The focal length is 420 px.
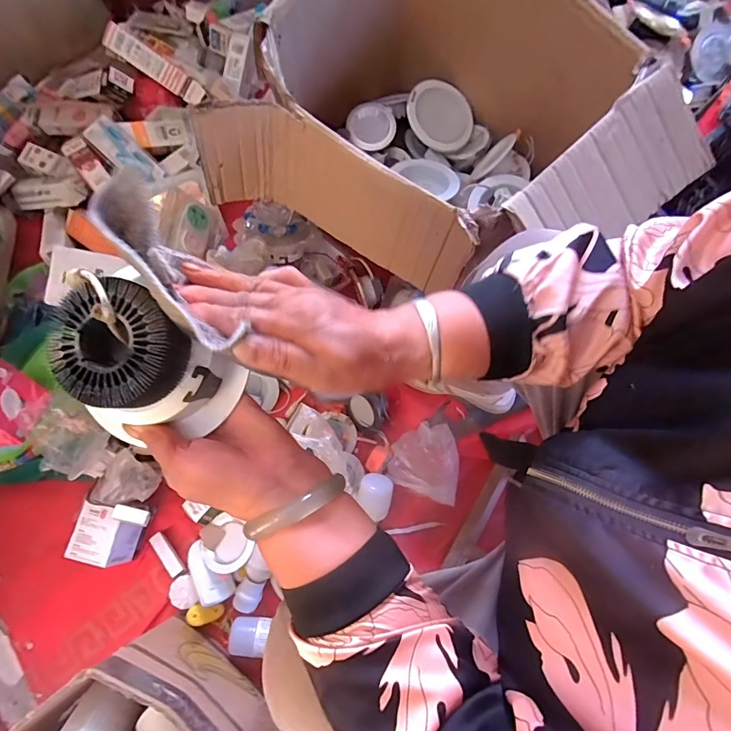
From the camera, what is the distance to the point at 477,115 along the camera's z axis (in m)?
0.943

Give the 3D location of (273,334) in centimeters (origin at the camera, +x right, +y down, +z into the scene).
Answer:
(-5.4, -1.7, 25.4)

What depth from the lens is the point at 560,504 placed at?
244mm

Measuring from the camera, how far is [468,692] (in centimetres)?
23.8

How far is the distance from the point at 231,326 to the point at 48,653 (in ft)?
2.690

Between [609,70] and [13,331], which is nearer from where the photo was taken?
[609,70]

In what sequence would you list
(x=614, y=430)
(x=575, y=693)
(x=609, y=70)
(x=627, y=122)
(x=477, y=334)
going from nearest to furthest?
(x=575, y=693) → (x=614, y=430) → (x=477, y=334) → (x=627, y=122) → (x=609, y=70)

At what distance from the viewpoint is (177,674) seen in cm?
52.0

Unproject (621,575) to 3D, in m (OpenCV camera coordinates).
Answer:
(0.121, 0.100, 0.189)

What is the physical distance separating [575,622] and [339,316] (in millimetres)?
220

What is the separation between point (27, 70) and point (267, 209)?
0.851 m

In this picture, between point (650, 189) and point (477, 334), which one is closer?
point (477, 334)

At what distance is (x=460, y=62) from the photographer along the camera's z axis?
0.888m

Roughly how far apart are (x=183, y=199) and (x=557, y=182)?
61.9 centimetres

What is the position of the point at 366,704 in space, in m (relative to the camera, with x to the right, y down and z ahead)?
(0.001, 0.200, 0.231)

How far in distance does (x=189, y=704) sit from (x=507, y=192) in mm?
940

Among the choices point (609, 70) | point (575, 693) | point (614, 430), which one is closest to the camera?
point (575, 693)

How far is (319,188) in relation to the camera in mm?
671

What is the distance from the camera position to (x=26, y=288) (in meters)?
0.891

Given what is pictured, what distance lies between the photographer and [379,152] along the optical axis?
882 mm

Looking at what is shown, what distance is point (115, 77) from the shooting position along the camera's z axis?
929mm

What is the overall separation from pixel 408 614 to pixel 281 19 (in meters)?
0.786

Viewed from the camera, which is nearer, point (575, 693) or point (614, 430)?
point (575, 693)
